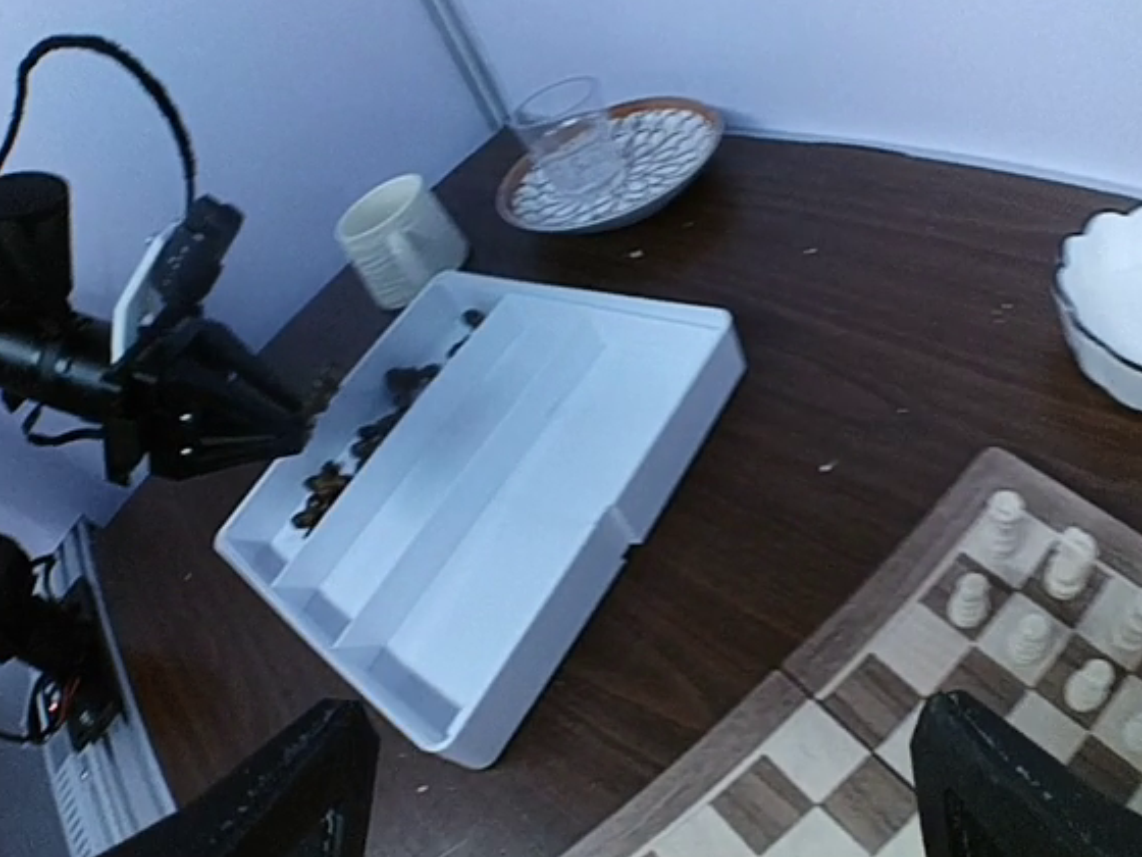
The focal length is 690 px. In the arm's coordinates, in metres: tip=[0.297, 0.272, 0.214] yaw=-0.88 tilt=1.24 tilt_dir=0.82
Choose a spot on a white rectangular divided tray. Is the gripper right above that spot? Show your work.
White rectangular divided tray: at (453, 574)
Going straight down, the gripper lands at: (808, 850)
Offset right in the image ≈ -0.186 m
Offset up in the image ≈ 0.166 m
Image right, in the arm's axes = (cos(yaw), sin(yaw)) = (cos(-0.88), sin(-0.88)) = (0.637, -0.771)
Image up, in the arm's axes = (-sin(yaw), cos(yaw)) = (0.771, 0.637)
Move = offset right · image right + offset up · image up = -0.186 · (0.637, -0.771) + 0.166 · (0.771, 0.637) = (0.010, 0.249) m
Target = tip + move = (0.297, 0.272) + (0.010, 0.249) = (0.307, 0.521) m
Length of the move = √(0.010² + 0.249²) = 0.249 m
Lined up (within 0.02 m)? 0.249 ≥ 0.02, so no
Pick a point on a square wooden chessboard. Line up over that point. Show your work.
Square wooden chessboard: at (798, 784)
Going straight down, the gripper lands at: (808, 850)
Offset right in the image ≈ -0.002 m
Offset up in the image ≈ 0.028 m
Image right, in the arm's axes = (cos(yaw), sin(yaw)) = (cos(-0.88), sin(-0.88)) = (0.637, -0.771)
Image up, in the arm's axes = (-sin(yaw), cos(yaw)) = (0.771, 0.637)
Move = offset right · image right + offset up · image up = -0.002 · (0.637, -0.771) + 0.028 · (0.771, 0.637) = (0.020, 0.019) m
Target = tip + move = (0.297, 0.272) + (0.020, 0.019) = (0.317, 0.291) m
Length of the move = √(0.020² + 0.019²) = 0.028 m
Lined up already (within 0.02 m)? 0.028 ≥ 0.02, so no
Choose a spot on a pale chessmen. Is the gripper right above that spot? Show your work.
Pale chessmen: at (1075, 553)
Going straight down, the gripper lands at: (808, 850)
Offset right in the image ≈ 0.117 m
Offset up in the image ≈ 0.079 m
Image right, in the arm's axes = (cos(yaw), sin(yaw)) = (cos(-0.88), sin(-0.88)) = (0.637, -0.771)
Image up, in the arm's axes = (-sin(yaw), cos(yaw)) = (0.771, 0.637)
Move = offset right · image right + offset up · image up = 0.117 · (0.637, -0.771) + 0.079 · (0.771, 0.637) = (0.135, -0.040) m
Target = tip + move = (0.297, 0.272) + (0.135, -0.040) = (0.432, 0.232) m
Length of the move = √(0.135² + (-0.040)²) = 0.141 m
Lined up (within 0.02 m)? 0.141 ≥ 0.02, so no
